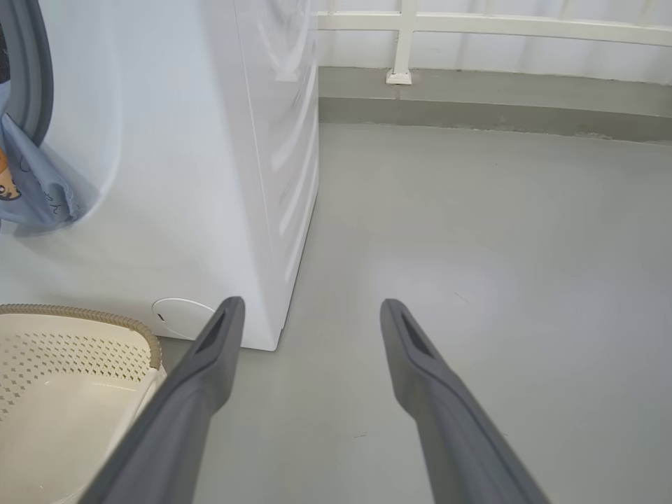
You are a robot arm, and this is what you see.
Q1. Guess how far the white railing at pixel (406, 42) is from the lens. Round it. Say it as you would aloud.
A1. eighty-seven centimetres

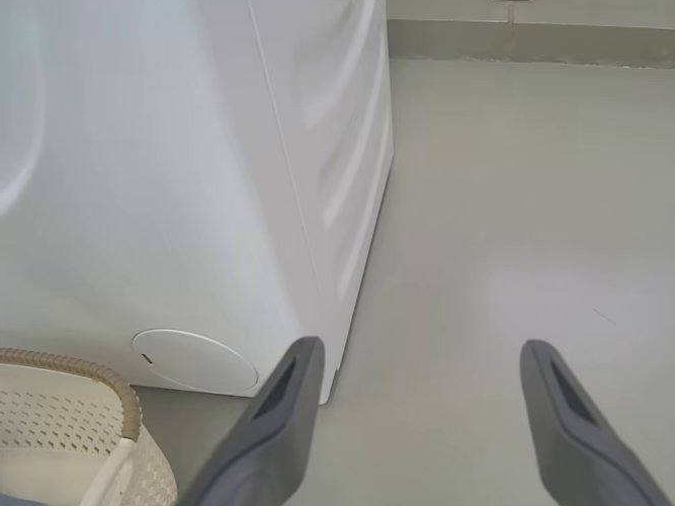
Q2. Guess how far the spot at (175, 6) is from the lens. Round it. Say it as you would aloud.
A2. twenty-one centimetres

